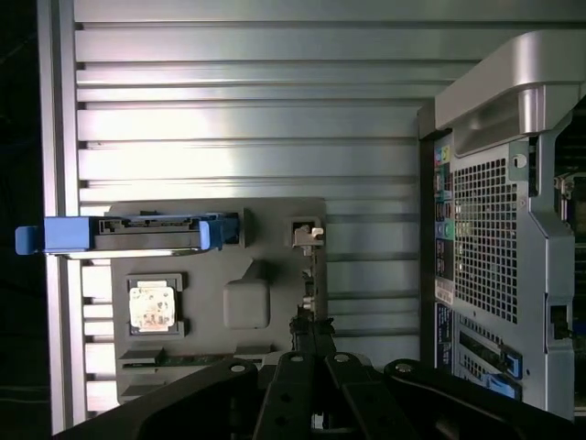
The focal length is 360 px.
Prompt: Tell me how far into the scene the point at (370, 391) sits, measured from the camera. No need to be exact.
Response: It's roughly 9cm from the lens.

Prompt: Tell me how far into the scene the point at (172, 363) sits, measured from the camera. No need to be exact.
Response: It's roughly 35cm from the lens.

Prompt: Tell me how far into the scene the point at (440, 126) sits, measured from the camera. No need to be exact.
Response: It's roughly 31cm from the lens.

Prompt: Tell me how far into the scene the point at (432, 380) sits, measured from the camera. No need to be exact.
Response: It's roughly 10cm from the lens.

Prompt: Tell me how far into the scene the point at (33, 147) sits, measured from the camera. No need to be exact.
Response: It's roughly 121cm from the lens.

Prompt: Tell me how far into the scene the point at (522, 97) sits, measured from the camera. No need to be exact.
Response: It's roughly 22cm from the lens.

